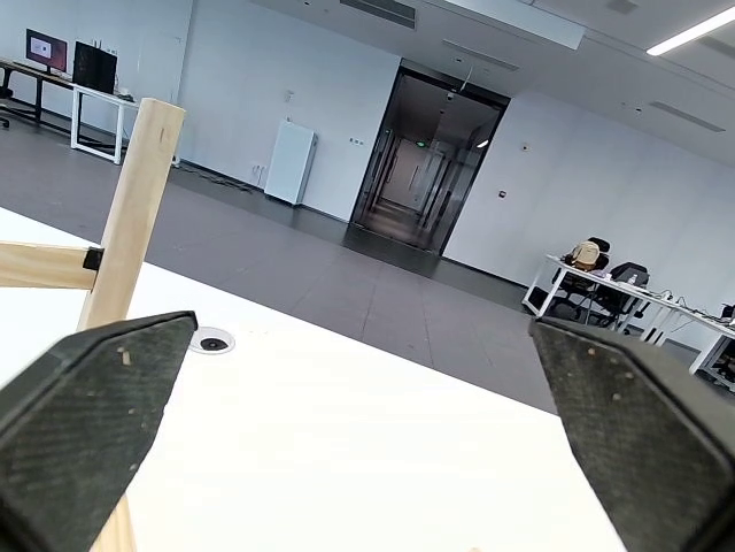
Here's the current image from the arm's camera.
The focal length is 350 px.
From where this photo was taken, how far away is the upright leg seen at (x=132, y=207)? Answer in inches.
It's about 8.2 in away.
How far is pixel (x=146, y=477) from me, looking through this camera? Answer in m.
It's roughly 0.241 m from the lens.
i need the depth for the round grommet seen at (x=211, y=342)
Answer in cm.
It's about 41.0 cm away.
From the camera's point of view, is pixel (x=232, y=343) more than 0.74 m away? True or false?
False
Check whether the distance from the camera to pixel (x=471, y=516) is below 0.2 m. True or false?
False
